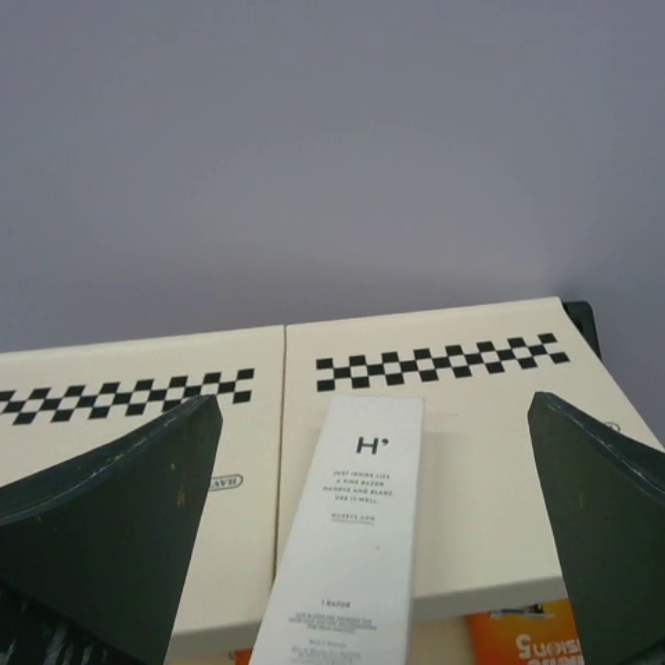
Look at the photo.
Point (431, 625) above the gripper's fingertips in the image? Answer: No.
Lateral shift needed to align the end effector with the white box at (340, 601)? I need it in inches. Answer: Probably 0.6 in to the left.
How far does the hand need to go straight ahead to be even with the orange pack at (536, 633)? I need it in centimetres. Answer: About 0.9 cm, forward only.
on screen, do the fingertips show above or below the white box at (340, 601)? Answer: The fingertips appear above the white box at (340, 601) in the image.
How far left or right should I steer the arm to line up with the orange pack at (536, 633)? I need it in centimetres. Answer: Around 11.5 cm to the right.
